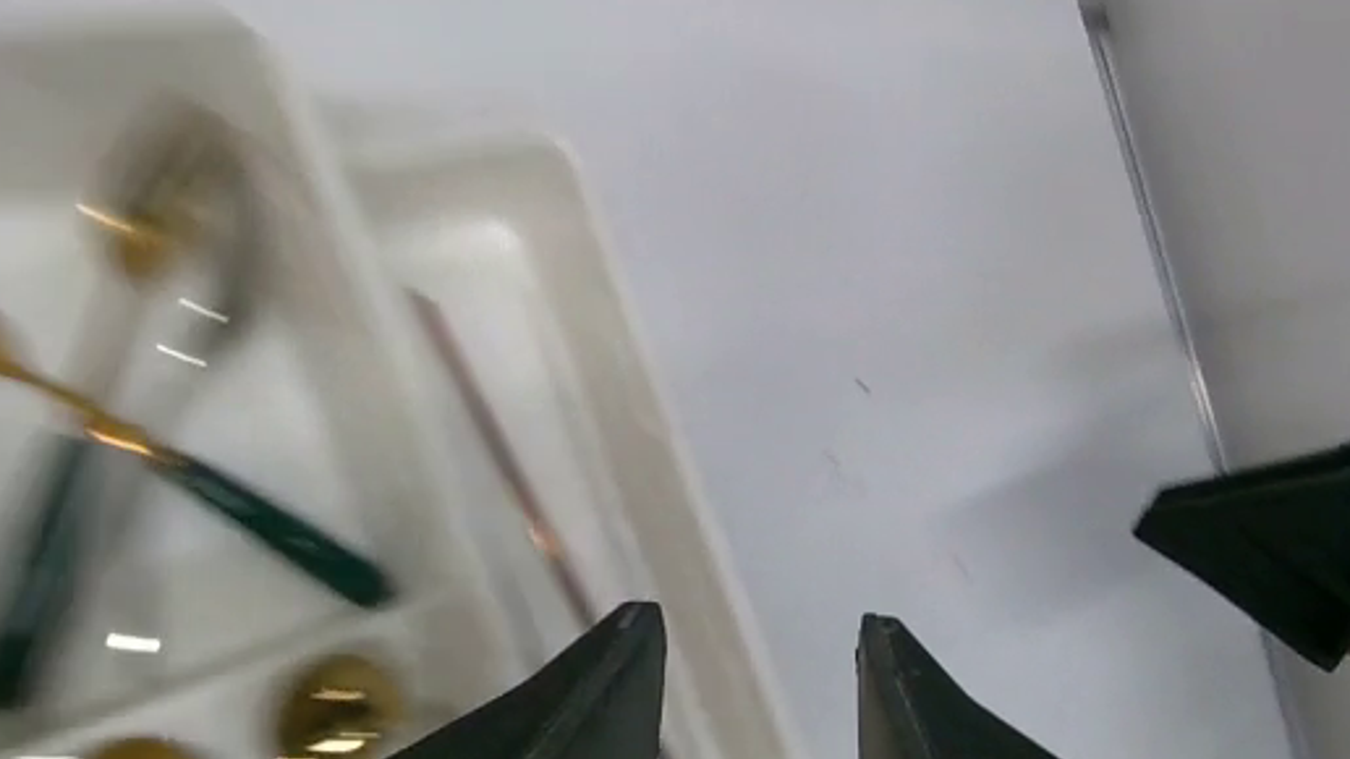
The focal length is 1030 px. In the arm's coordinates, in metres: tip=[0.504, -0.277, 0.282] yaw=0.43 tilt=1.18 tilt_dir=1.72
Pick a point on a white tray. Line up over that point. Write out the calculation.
White tray: at (485, 226)
Spot straight below the gripper: (382, 686)
Offset right in the image: about 0.025 m
Offset up in the image: about 0.180 m
Image right, in the arm's axes = (cos(yaw), sin(yaw)) = (cos(0.43), sin(0.43)) = (0.909, 0.417)
Image up, in the arm's axes = (-sin(yaw), cos(yaw)) = (-0.417, 0.909)
Move = offset right * image right + offset up * image up = 0.025 * (0.909, 0.417) + 0.180 * (-0.417, 0.909) = (-0.052, 0.174) m
Goal = tip + move = (0.504, -0.277) + (-0.052, 0.174) = (0.452, -0.103) m
Length of the move = sqrt((-0.052)^2 + 0.174^2) = 0.182 m
Lined up already (within 0.02 m)? 0.182 >= 0.02, so no
